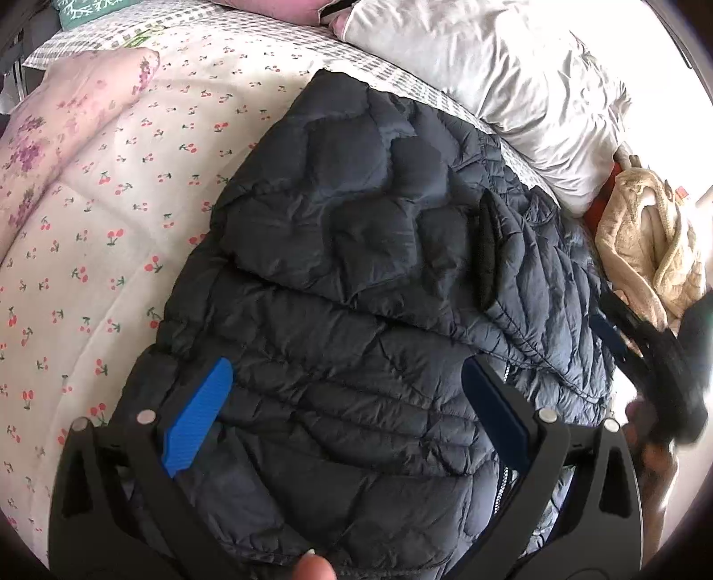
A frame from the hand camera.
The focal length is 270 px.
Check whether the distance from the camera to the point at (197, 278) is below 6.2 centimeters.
nope
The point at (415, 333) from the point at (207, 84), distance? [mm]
328 millimeters
